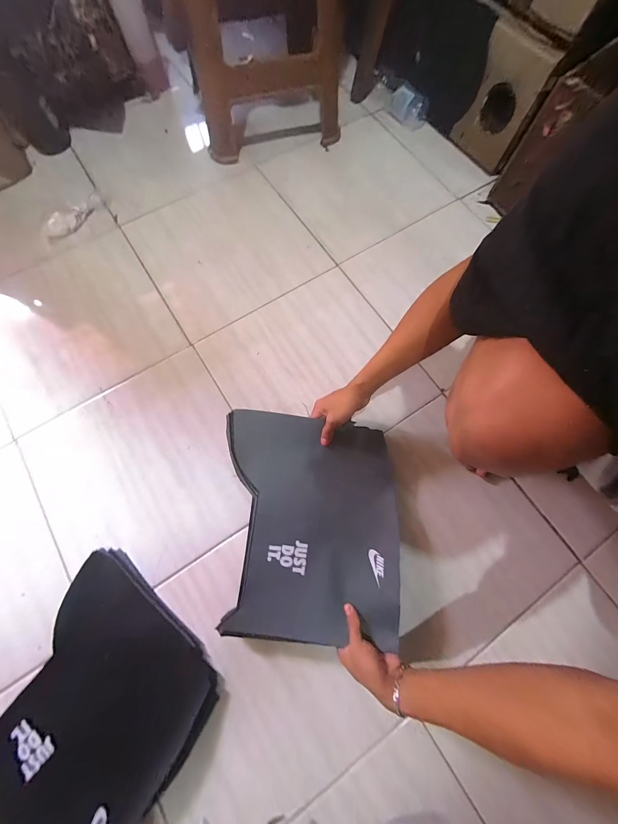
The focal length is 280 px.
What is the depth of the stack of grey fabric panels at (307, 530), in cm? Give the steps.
Edges: (304, 416), (306, 644)
True size: about 40.8 cm
Size in the image = sqrt((306 - 304)^2 + (644 - 416)^2) = 228 px
Distance from the camera = focal length * true size / size in the image = 280 * 40.8 / 228 = 50.1 cm
